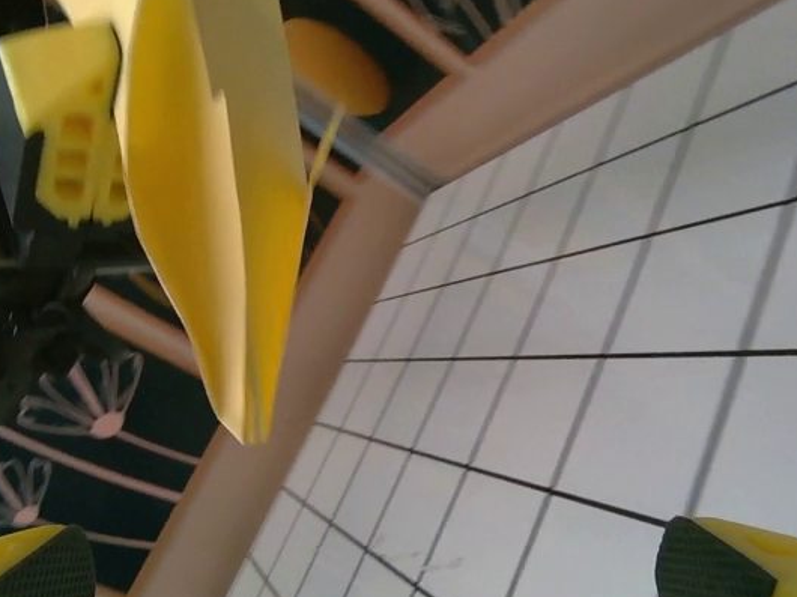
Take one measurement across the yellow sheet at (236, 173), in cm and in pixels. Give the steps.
Actual size ≈ 5.0 cm
Opposite edges: (133, 212), (301, 150)
Apparent size = √((301 - 133)² + (212 - 150)²) = 179 px
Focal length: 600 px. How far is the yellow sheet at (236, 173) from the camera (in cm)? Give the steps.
Distance = focal length × actual size / apparent size = 600 × 5.0 / 179 = 16.8 cm
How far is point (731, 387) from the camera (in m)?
0.311
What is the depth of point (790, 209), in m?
0.336
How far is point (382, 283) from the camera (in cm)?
94.0
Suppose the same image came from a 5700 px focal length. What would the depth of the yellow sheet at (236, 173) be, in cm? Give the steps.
Distance = focal length × actual size / apparent size = 5700 × 5.0 / 179 = 159.2 cm
